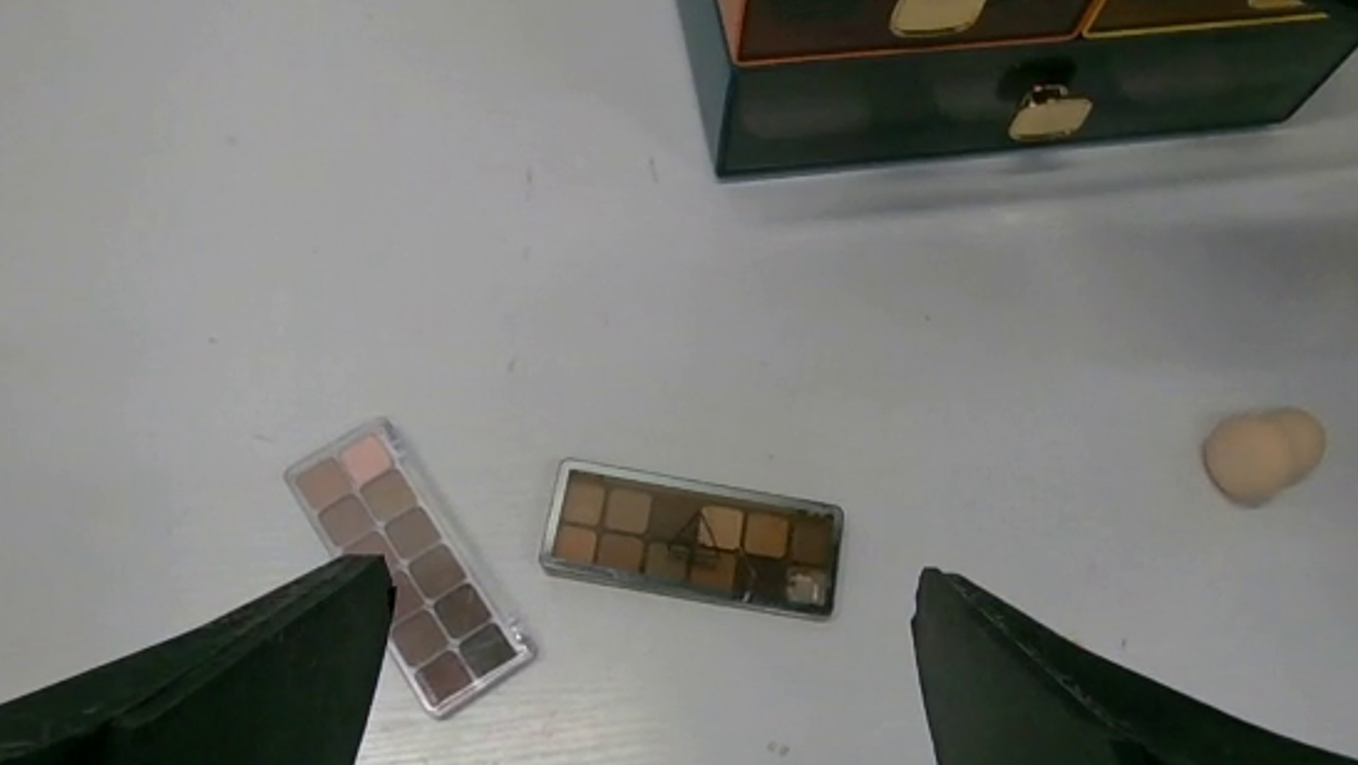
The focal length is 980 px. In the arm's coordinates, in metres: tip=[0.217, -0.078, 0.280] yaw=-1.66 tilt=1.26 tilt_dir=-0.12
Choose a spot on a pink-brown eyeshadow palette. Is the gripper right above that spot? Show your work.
Pink-brown eyeshadow palette: at (363, 490)
Going straight down, the gripper lands at: (616, 756)
Gap right in the image ≈ -0.116 m
Gap up in the image ≈ 0.111 m
Image right, in the arm's axes = (cos(yaw), sin(yaw)) = (cos(-1.66), sin(-1.66)) = (-0.089, -0.996)
Image up, in the arm's axes = (-sin(yaw), cos(yaw)) = (0.996, -0.089)
Move = gap right × image right + gap up × image up = -0.116 × (-0.089, -0.996) + 0.111 × (0.996, -0.089) = (0.121, 0.106) m
Target = tip + move = (0.217, -0.078) + (0.121, 0.106) = (0.338, 0.028) m
Length of the move = √(0.121² + 0.106²) = 0.161 m
Lined up (within 0.02 m)? 0.161 ≥ 0.02, so no
